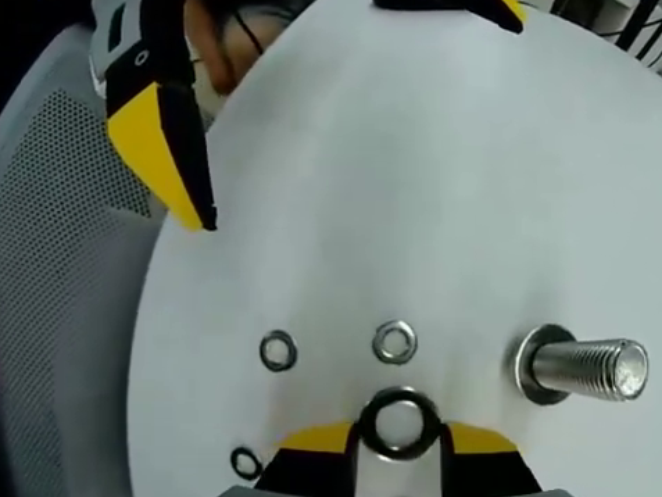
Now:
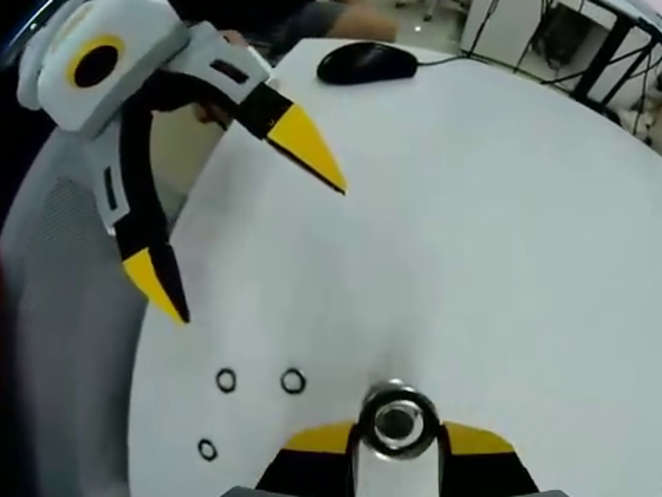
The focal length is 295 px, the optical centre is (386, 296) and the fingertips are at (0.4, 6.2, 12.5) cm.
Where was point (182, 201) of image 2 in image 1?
[213, 117]
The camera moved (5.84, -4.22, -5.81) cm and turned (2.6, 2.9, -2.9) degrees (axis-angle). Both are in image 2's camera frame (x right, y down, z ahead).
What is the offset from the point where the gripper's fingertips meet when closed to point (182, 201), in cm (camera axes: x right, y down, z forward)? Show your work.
Same point in image 1: (213, 117)
Lens distortion: too large to triangulate
Estimated depth ≈ 21.9 cm
Right of the camera ≈ -19.2 cm
Down from the camera ≈ -8.9 cm
From the fingertips = (right, down, depth) - fingertips = (-19.2, -8.9, 21.9) - (0.4, 6.2, 12.5) = (-19.6, -15.1, 9.4) cm
Between the fingers? no
